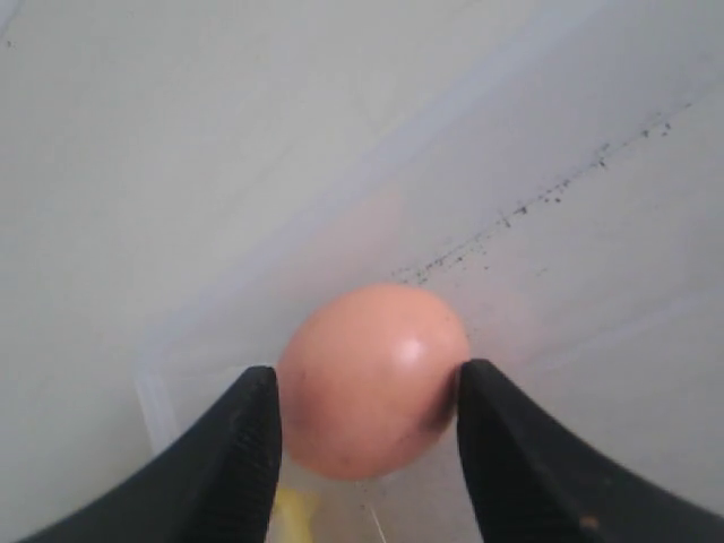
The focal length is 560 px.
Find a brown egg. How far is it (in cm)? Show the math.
Location: (368, 370)
Edge pixels: (366, 288), (383, 473)
Span in pixels = √((383 - 366)² + (473 - 288)²) = 186 px
Physical span ≈ 4.2 cm
Distance from the camera = focal length × physical span / span in pixels = 560 × 4.2 / 186 = 12.6 cm
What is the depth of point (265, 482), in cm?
10.4
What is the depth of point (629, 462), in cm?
13.1
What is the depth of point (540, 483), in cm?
7.3
